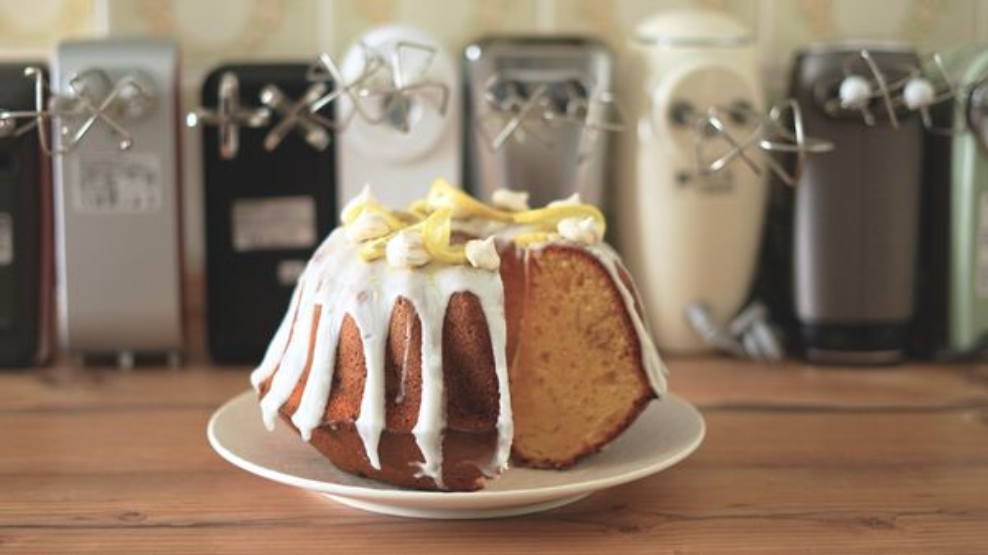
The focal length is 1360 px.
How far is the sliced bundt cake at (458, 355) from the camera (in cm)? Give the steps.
Opposite edges: (249, 376), (667, 376)
True size ~ 24.8 cm
Size in the image = 667 - 249 = 418 px
Depth = focal length * true size / size in the image = 1360 * 24.8 / 418 = 80.7 cm
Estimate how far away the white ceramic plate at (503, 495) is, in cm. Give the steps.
Opposite edges: (206, 436), (704, 439)
True size ~ 30.3 cm
Size in the image = sqrt((704 - 206)**2 + (439 - 436)**2) = 498 px
Depth = focal length * true size / size in the image = 1360 * 30.3 / 498 = 82.7 cm
